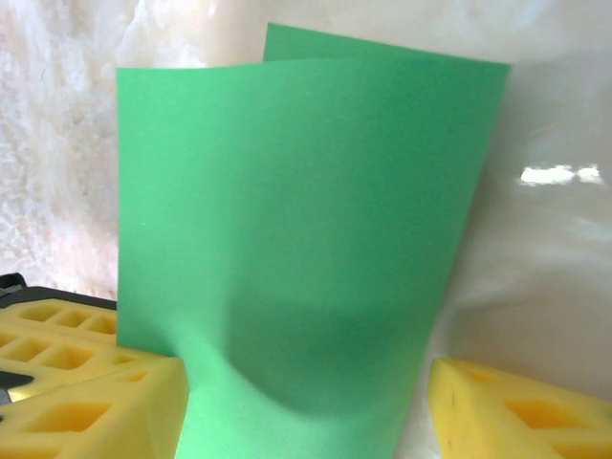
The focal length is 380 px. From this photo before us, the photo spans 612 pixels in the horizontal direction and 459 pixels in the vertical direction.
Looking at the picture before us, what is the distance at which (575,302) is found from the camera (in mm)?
78

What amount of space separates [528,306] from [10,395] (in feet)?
0.420

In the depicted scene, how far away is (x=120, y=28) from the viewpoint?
0.170 metres

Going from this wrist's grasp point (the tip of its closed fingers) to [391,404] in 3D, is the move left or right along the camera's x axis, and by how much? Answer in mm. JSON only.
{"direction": "right", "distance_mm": 21}

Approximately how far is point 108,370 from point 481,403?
9.1 cm

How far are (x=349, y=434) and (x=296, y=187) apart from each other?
2.59 inches

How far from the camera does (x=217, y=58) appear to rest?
0.133 meters

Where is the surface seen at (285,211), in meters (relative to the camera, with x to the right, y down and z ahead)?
(-0.005, -0.005, 0.082)

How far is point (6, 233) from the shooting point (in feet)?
1.351

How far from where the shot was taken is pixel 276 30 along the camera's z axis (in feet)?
0.372

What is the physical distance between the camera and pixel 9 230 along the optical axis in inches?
15.68

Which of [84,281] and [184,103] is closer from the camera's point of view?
[184,103]

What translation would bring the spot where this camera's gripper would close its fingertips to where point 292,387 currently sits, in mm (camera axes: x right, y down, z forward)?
(-4, 3, 0)

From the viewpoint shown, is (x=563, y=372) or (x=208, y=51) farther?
(x=208, y=51)

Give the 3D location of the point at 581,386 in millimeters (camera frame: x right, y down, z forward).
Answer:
(59, 33, 80)

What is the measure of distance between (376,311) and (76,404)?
0.205ft

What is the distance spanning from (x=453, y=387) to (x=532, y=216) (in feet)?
0.131

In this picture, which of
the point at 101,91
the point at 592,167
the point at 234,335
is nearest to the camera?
the point at 592,167

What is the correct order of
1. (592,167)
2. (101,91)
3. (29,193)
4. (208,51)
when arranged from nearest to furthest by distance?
(592,167), (208,51), (101,91), (29,193)

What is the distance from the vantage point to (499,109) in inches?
3.12

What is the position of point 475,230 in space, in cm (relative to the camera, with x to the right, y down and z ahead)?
(4.0, -0.1, 8.8)

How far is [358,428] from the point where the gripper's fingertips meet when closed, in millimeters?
20

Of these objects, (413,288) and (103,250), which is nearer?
(413,288)

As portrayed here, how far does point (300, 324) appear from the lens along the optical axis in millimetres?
88

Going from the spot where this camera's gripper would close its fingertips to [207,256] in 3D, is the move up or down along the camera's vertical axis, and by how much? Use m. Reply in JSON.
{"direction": "up", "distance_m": 0.030}

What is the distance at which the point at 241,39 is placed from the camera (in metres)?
0.124

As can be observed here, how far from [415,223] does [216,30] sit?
10.2 centimetres
